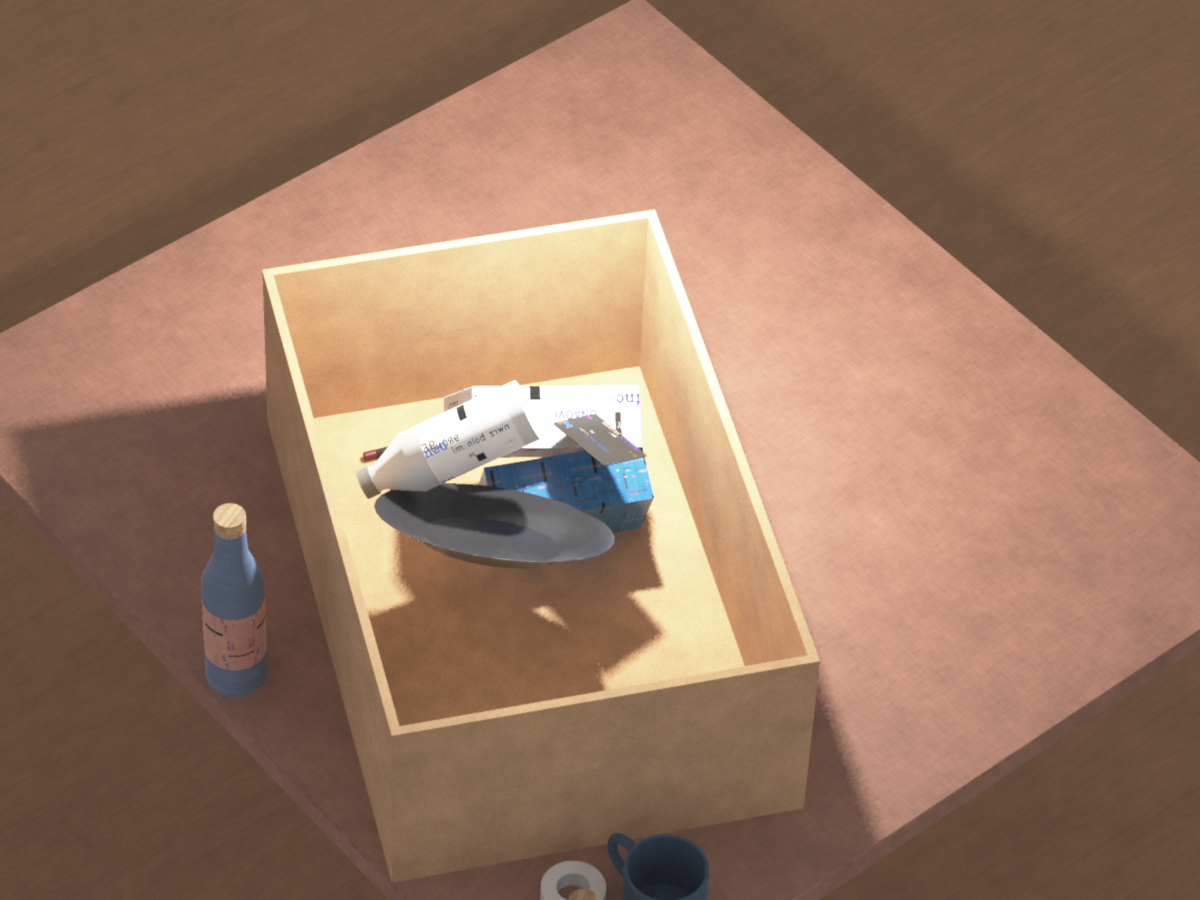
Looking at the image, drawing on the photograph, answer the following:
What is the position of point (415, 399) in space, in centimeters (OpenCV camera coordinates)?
(-19.0, -5.2, 444.6)

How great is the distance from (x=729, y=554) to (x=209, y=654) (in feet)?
1.684

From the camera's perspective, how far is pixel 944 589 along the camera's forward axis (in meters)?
4.307

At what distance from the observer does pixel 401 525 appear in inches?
161.57

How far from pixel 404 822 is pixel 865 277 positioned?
935 millimetres

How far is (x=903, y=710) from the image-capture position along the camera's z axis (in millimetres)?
4201

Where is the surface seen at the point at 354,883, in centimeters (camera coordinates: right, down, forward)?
(-28.3, 49.9, 498.3)

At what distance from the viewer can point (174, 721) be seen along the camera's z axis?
5.134 meters

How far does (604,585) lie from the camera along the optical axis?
4291mm

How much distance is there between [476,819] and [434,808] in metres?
0.049

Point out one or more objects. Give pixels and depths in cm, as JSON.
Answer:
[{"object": "card", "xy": [600, 439], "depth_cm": 421.1}, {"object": "plate", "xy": [495, 525], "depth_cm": 418.0}]

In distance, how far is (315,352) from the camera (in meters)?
4.358

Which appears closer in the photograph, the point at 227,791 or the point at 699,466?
the point at 699,466

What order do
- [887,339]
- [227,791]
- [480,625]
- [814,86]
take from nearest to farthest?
[480,625] < [887,339] < [227,791] < [814,86]

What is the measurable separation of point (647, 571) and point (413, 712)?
294 millimetres

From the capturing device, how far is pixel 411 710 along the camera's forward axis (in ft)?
13.701

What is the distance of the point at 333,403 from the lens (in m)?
4.420
